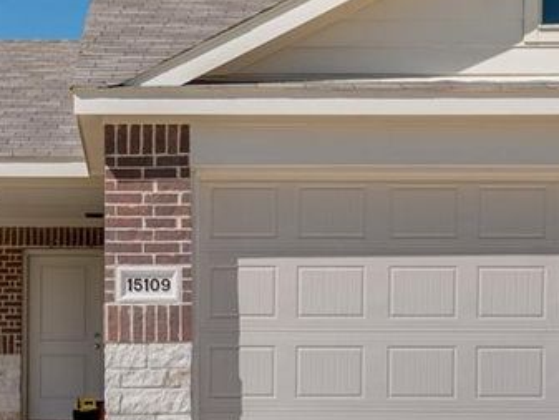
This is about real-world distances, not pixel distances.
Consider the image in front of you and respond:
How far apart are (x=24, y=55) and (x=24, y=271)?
9.94 feet

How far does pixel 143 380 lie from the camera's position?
8.31 m

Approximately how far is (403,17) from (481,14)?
69cm

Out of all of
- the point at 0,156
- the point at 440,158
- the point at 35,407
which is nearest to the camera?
the point at 440,158

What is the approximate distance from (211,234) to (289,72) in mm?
1580

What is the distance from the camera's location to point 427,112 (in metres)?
8.11

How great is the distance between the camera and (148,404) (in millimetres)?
8302

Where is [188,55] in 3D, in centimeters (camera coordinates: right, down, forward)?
(-73, -127, 836)

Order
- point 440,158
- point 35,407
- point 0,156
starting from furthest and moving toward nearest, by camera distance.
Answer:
point 35,407 → point 0,156 → point 440,158

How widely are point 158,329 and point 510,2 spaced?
163 inches

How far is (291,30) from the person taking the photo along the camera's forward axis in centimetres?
846

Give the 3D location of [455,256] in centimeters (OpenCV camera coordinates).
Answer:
(153, 40, 842)

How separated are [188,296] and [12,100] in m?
5.10

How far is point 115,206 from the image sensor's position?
330 inches

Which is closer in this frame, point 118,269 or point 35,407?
point 118,269

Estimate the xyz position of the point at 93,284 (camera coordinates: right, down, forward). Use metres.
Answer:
(-2.64, 1.08, 14.62)

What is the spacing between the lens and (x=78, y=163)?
10.6m

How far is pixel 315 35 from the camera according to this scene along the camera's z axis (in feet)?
28.7

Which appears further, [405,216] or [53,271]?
[53,271]

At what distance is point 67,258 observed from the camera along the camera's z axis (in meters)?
14.6

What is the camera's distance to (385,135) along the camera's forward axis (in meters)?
8.33

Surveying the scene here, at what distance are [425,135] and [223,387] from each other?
2.76m
